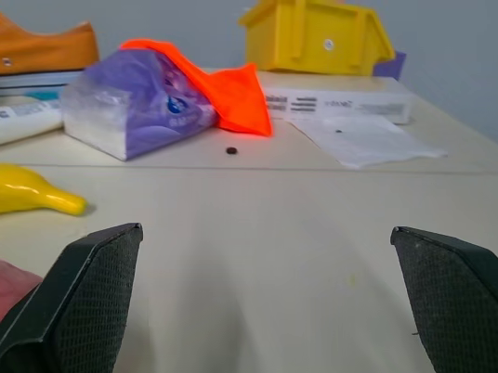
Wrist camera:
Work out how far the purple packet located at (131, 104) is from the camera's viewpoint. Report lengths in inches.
12.4in
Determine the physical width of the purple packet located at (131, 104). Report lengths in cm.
12.5cm
